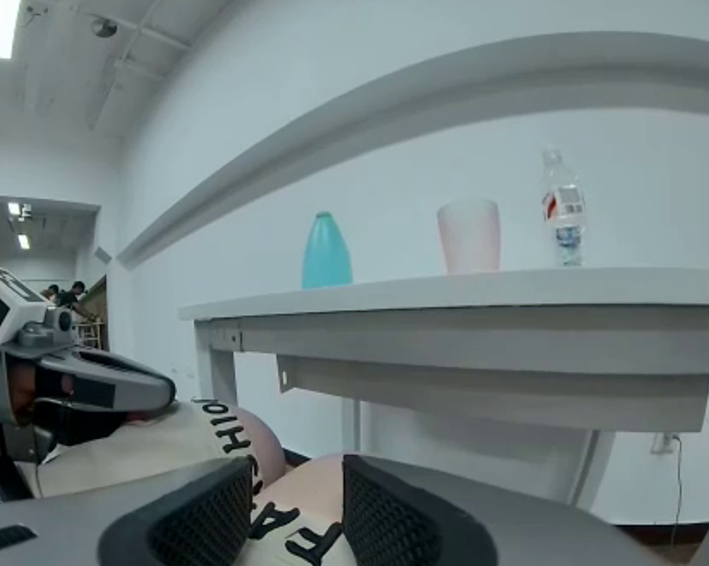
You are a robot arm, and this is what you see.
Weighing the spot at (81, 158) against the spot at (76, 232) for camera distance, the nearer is the spot at (81, 158).
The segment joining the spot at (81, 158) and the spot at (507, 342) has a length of 417 centimetres.
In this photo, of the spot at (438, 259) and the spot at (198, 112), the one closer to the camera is the spot at (438, 259).
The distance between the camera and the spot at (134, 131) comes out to 224 centimetres.
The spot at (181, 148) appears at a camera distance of 151 centimetres.
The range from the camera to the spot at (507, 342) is 19 centimetres.
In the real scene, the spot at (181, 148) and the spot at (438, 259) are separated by 182 centimetres, point to point.
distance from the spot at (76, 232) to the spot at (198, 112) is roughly 411 centimetres
